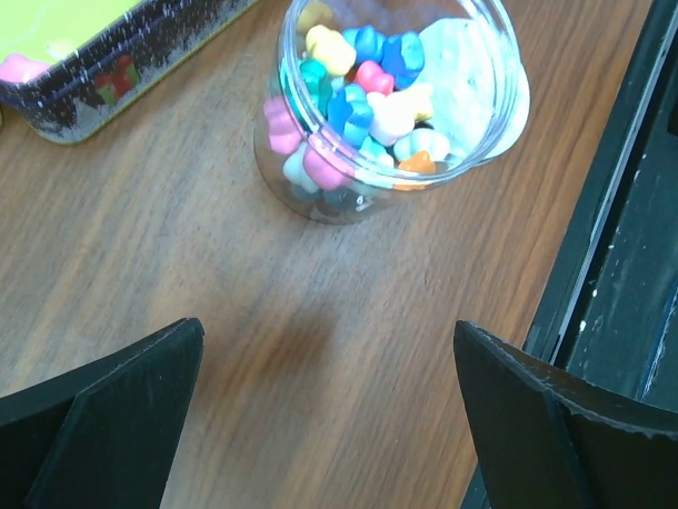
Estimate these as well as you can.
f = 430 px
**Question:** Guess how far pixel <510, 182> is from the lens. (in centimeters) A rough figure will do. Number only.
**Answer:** 27

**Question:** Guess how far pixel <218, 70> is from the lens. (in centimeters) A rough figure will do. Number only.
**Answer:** 22

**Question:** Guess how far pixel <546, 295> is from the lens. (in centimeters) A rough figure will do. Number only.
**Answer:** 27

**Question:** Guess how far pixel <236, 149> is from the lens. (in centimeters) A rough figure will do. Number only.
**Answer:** 22

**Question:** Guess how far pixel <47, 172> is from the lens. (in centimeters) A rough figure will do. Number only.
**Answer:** 20

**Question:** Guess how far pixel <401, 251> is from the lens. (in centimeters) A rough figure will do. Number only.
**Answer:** 24

